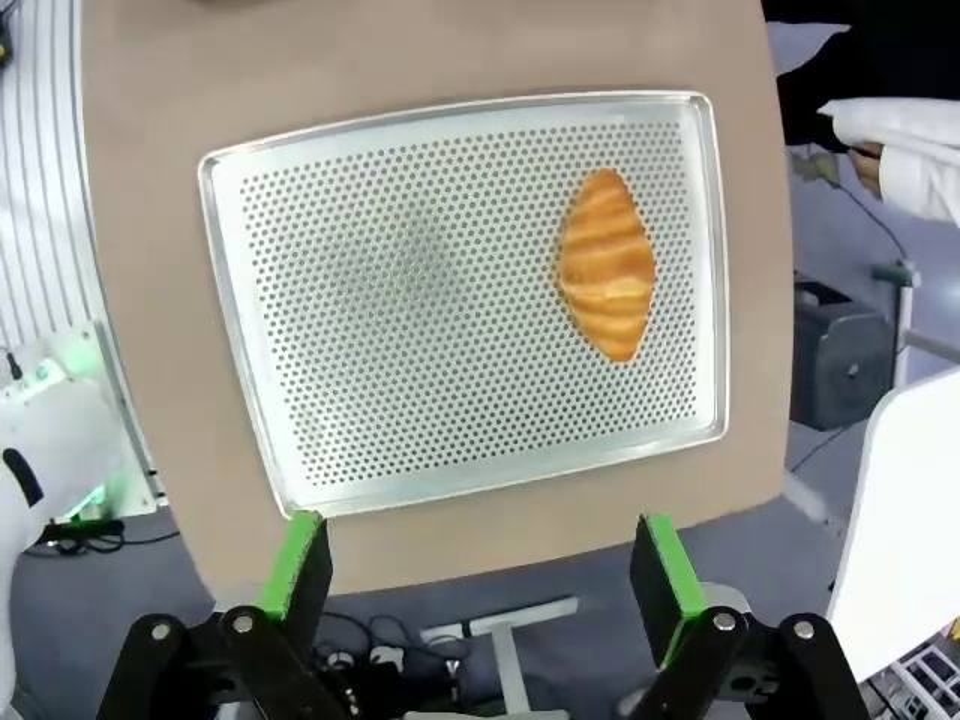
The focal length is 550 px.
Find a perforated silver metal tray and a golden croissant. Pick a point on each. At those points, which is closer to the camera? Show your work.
Perforated silver metal tray: pixel (414, 363), depth ≈ 42.5 cm
Golden croissant: pixel (605, 273), depth ≈ 37.6 cm
Comparison: 37.6 < 42.5
Answer: golden croissant
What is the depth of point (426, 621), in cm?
160.2
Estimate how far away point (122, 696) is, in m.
0.066
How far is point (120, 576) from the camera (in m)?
1.424
